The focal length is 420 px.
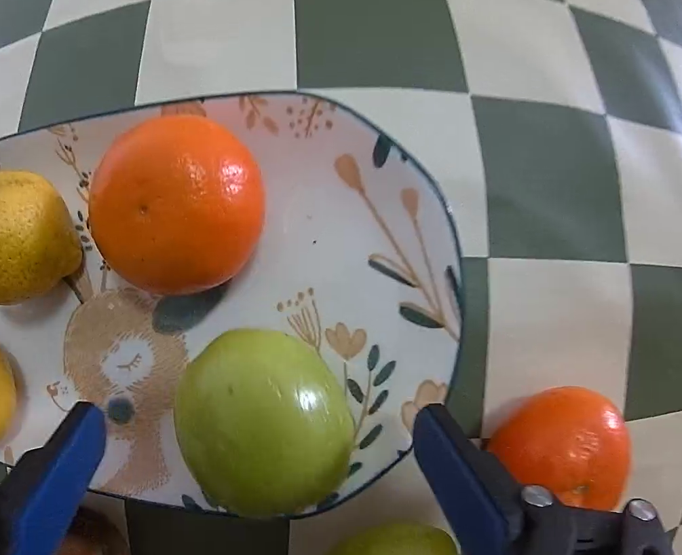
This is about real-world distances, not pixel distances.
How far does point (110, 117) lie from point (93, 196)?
0.050 metres

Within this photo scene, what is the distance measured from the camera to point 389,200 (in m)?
0.147

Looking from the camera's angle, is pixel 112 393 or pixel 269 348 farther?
pixel 112 393

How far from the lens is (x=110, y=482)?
5.15 inches

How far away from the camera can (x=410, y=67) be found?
0.173 m

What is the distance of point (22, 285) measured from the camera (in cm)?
12.1

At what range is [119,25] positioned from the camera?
0.572ft

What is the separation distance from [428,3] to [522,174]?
0.319 feet

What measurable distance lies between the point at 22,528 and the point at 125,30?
0.745 ft

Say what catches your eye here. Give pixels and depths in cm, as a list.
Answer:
- yellow lemon (13, 237): 11.2 cm
- large green apple (264, 422): 10.6 cm
- worktop (566, 56): 17.5 cm
- orange (178, 203): 11.1 cm
- patterned oval plate (397, 212): 14.7 cm

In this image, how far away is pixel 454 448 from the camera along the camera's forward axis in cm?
9.6

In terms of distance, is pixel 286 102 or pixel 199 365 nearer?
pixel 199 365

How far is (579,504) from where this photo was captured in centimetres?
11.2

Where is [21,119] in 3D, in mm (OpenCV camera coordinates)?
(-172, -92, 170)

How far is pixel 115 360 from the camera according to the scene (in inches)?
6.02

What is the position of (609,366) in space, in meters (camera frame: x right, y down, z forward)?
(0.128, 0.038, 0.163)

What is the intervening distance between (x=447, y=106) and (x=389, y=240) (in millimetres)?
72

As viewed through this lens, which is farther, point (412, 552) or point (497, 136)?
point (497, 136)
